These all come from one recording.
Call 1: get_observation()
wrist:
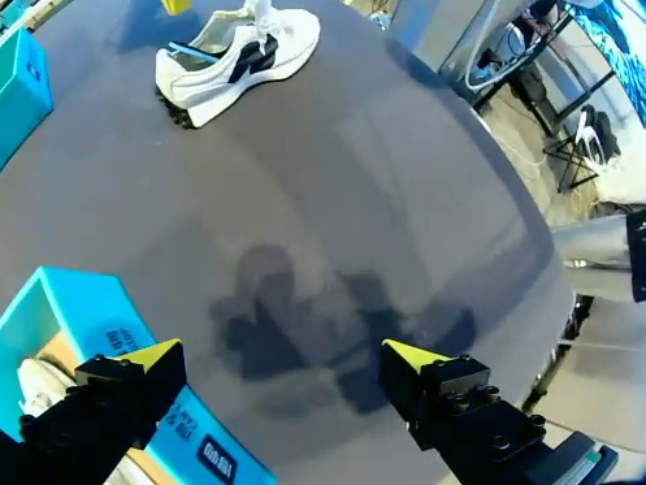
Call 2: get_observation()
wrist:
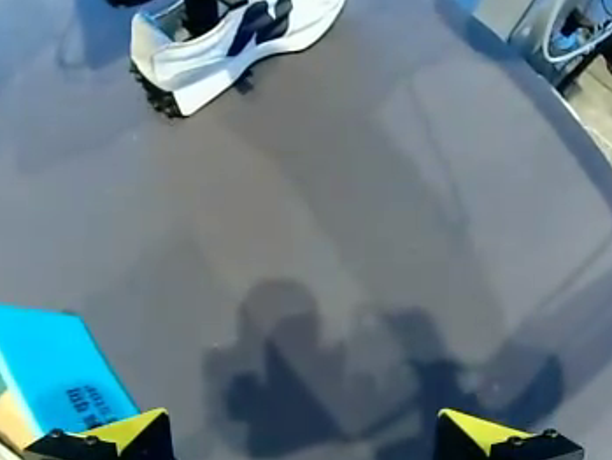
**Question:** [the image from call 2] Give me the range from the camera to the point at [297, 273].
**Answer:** 33.5 cm

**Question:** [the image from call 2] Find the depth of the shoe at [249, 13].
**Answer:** 32.6 cm

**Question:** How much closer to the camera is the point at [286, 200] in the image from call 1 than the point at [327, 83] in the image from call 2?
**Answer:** 5.4 cm

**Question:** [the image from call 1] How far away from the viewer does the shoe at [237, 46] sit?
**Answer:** 26.8 cm

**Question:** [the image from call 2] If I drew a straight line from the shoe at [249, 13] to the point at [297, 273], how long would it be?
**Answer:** 26.4 cm

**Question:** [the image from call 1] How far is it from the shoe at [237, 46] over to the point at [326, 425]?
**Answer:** 50.0 cm

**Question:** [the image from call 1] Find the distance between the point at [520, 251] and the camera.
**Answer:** 39.6 cm

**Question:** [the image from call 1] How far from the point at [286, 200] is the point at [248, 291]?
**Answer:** 12.2 cm

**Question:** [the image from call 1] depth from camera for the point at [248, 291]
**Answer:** 31.6 cm

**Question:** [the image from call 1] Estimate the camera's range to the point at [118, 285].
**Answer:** 28.2 cm

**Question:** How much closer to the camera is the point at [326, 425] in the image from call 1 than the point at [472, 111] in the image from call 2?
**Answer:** 9.1 cm

